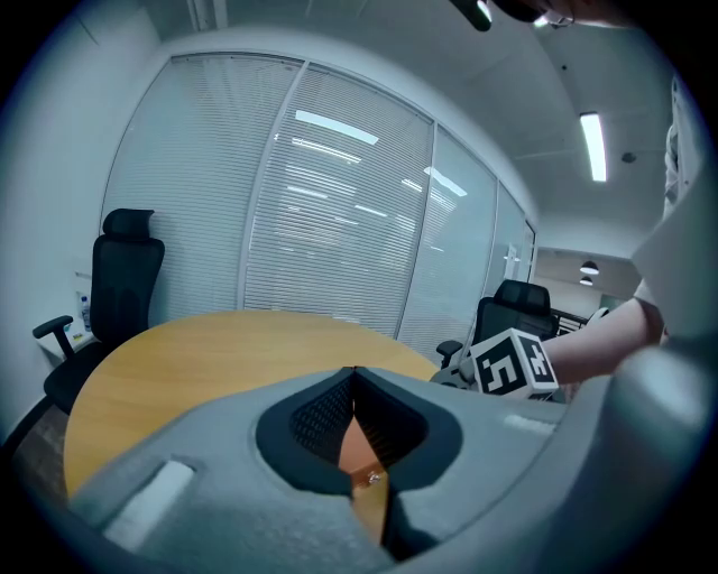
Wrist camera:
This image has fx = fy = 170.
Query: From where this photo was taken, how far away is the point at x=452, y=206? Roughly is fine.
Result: 1.27 meters
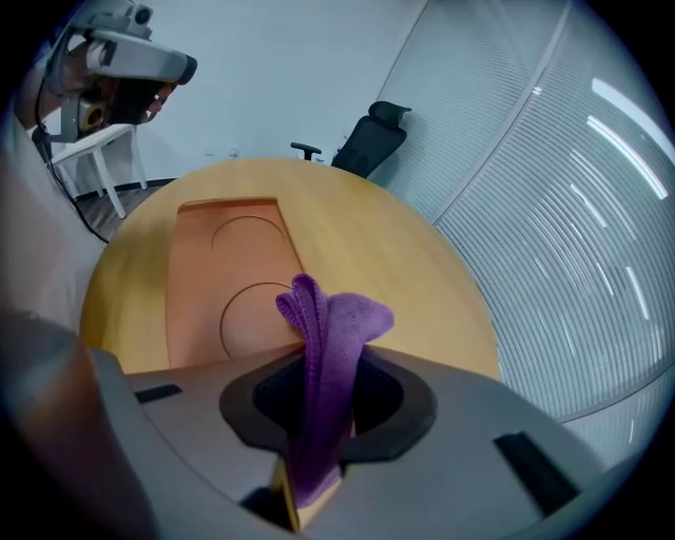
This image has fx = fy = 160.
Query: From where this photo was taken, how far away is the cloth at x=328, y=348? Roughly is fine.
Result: 0.08 meters
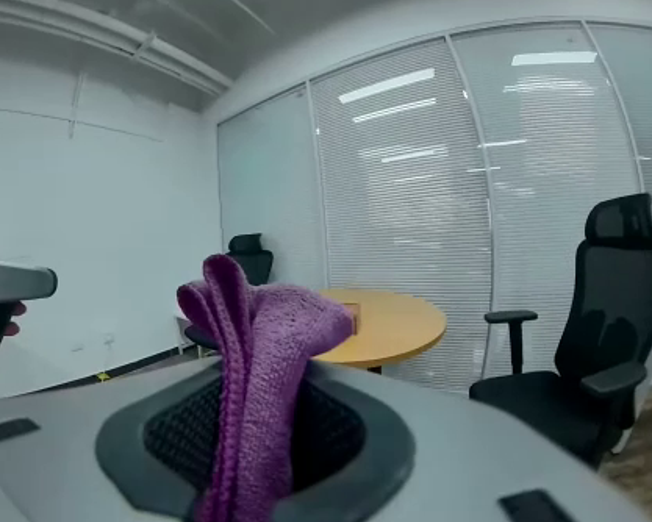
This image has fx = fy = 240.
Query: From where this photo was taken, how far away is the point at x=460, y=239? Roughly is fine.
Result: 1.43 meters
